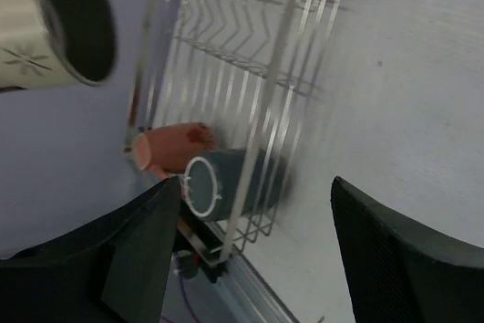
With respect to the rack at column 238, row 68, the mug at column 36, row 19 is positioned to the left in the frame.
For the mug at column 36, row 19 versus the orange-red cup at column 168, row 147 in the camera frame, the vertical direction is up.
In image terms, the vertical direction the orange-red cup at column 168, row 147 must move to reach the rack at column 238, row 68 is up.
